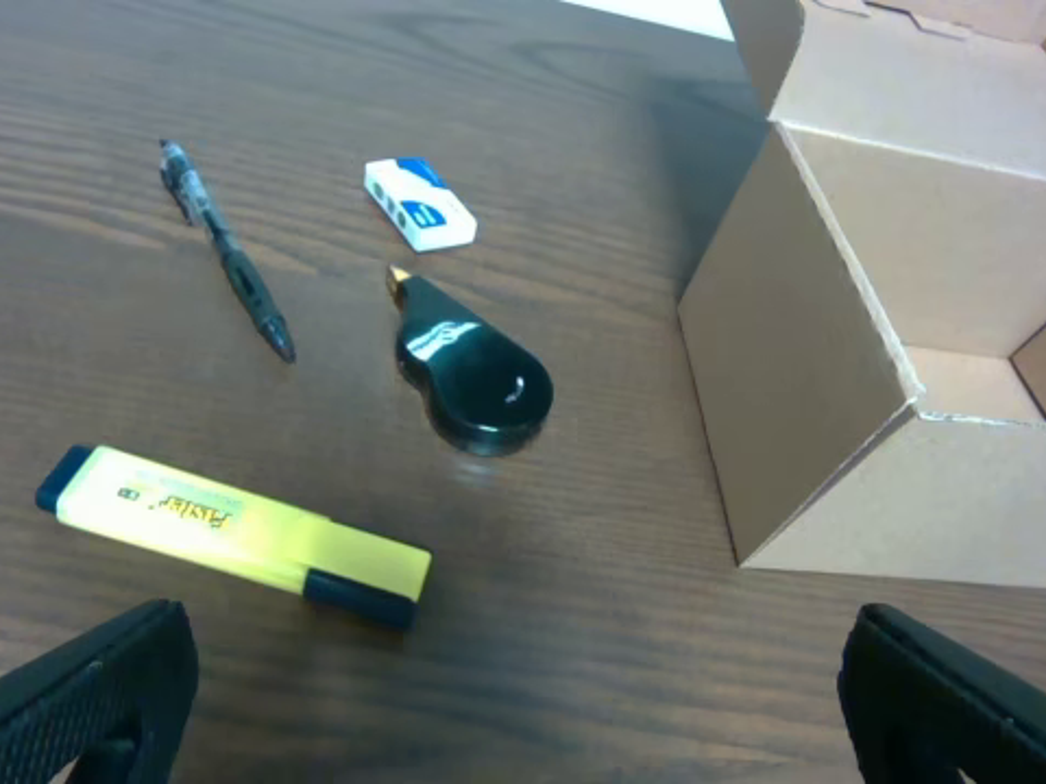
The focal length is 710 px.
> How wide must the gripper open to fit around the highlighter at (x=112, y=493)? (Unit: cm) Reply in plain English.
My estimate is 2.3cm.
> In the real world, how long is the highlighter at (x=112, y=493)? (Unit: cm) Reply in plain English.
Somewhere around 11.4cm.
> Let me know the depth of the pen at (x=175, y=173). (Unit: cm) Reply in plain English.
The pen at (x=175, y=173) sits about 30.9cm away.
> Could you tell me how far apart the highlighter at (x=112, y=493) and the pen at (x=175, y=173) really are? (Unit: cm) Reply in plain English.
I get 16.5cm.
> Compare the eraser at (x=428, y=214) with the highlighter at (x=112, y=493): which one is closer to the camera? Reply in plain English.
The highlighter sits closer.
